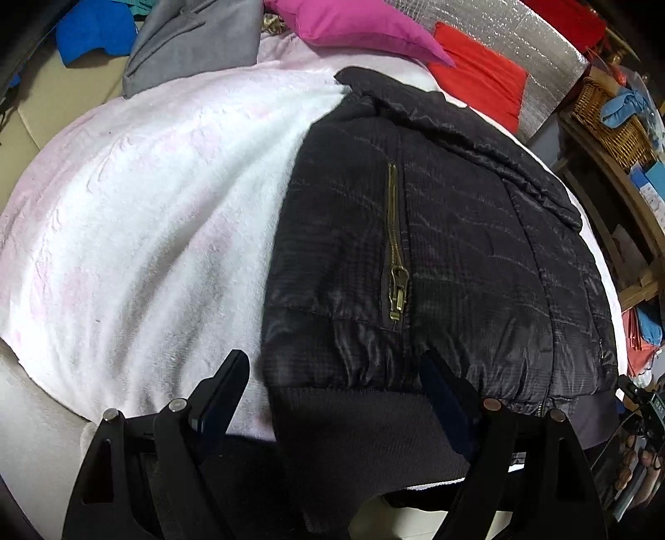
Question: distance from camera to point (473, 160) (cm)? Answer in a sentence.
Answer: The camera sees point (473, 160) at a depth of 26.4 centimeters.

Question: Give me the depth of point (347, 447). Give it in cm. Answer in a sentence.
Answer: From the lens, point (347, 447) is about 10.1 centimeters away.

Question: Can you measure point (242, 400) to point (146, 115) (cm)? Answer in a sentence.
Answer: Measured in 3D, the distance from point (242, 400) to point (146, 115) is 35.1 centimeters.

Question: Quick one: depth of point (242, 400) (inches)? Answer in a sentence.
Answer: Point (242, 400) sits 4.8 inches from the camera.

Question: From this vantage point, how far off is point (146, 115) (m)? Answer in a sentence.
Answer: Point (146, 115) lies at roughly 0.207 meters from the camera.

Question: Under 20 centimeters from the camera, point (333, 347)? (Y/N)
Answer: Y

